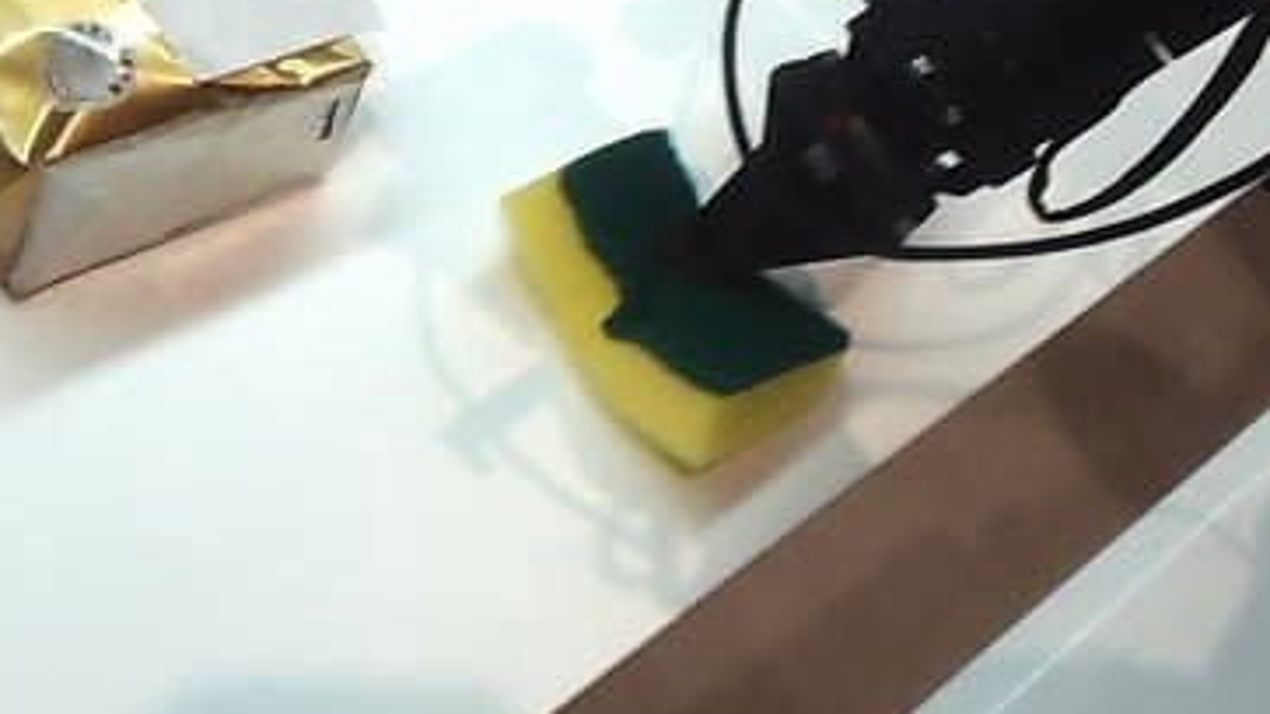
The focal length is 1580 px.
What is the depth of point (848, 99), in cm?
43.8
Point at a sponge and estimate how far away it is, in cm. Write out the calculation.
Location: (704, 362)
Edge pixels: (550, 175), (777, 428)
Size in the image = √((777 − 550)² + (428 − 175)²) = 340 px
Actual size ≈ 10.4 cm
Depth = focal length × actual size ÷ size in the image = 1580 × 10.4 ÷ 340 = 48.3 cm
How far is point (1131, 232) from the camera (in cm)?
55.2
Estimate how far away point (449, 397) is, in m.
0.449
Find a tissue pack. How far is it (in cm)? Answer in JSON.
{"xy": [75, 141], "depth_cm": 37.8}
